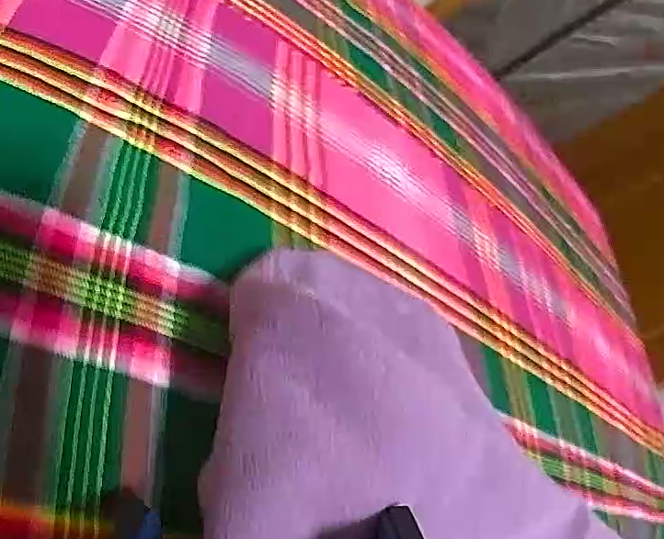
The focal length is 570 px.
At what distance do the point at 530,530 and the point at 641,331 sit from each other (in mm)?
1358

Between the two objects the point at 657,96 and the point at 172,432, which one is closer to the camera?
the point at 172,432

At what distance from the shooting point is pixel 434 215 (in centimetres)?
31.1

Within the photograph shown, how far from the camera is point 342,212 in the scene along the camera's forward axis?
0.24m

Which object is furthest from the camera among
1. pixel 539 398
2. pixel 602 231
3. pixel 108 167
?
pixel 602 231

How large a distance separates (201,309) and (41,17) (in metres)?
0.12

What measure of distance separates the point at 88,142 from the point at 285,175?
85mm

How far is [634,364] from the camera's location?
56.4 centimetres

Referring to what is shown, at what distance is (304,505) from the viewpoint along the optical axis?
0.351 feet

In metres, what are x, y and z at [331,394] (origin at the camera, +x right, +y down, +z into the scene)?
(0.000, 0.027, 0.123)

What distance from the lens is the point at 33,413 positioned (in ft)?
0.36

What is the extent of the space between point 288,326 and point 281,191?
99 mm

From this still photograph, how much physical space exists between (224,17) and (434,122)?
0.615ft

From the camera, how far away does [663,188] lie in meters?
1.50

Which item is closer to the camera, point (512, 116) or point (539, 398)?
point (539, 398)

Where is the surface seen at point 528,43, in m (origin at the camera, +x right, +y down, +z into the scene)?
(0.645, -0.759, 1.685)

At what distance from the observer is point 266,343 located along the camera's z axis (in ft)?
0.41

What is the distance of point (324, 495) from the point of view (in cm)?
11.1

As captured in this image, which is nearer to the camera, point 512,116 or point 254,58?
point 254,58

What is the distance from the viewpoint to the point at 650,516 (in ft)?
1.36

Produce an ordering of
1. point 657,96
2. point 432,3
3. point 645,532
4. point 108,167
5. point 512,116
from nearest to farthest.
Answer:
point 108,167
point 645,532
point 512,116
point 432,3
point 657,96

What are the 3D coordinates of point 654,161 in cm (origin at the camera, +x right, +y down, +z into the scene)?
(102.4, -38.5, 158.5)

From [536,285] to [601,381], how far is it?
0.11 metres
